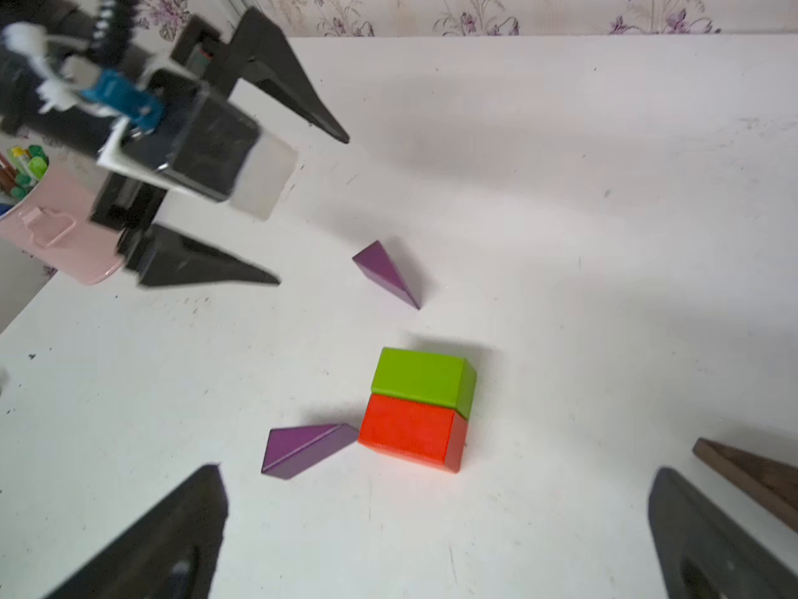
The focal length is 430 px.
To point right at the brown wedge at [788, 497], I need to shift 156 millimeters to the right and 84 millimeters down.
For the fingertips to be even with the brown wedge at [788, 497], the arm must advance 59 millimeters.
